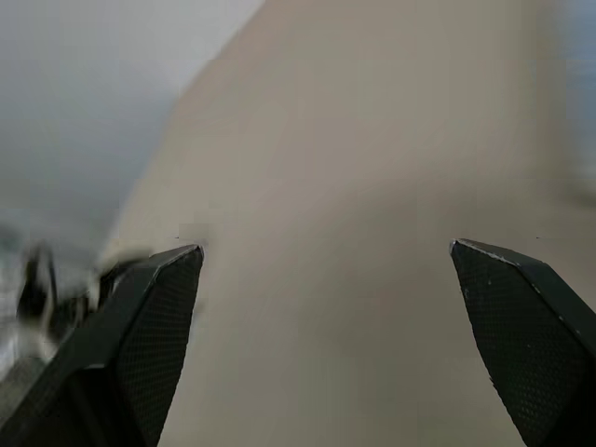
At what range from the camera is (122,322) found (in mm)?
61

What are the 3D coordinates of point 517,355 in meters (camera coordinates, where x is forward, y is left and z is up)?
(0.072, -0.044, -0.026)

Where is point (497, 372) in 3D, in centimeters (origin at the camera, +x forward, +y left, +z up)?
(7.9, -4.4, -3.2)

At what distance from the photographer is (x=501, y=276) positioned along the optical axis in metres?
0.078

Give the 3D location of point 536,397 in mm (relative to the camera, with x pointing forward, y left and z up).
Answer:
(66, -45, -32)

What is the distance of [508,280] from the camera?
0.075 meters

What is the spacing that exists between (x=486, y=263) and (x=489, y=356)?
21 mm

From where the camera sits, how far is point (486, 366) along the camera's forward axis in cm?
8.4

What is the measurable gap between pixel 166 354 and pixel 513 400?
0.233ft

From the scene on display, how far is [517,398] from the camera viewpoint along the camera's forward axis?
0.072m

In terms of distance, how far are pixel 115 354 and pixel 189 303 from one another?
0.036m

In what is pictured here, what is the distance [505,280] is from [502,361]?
17 millimetres

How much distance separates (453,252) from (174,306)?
0.074m

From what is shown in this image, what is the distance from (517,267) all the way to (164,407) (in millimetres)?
76

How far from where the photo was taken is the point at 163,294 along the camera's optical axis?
7.4 cm

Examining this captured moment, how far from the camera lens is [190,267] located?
0.093 meters

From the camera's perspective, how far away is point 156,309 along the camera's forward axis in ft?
0.229

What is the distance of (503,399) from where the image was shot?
3.02 inches
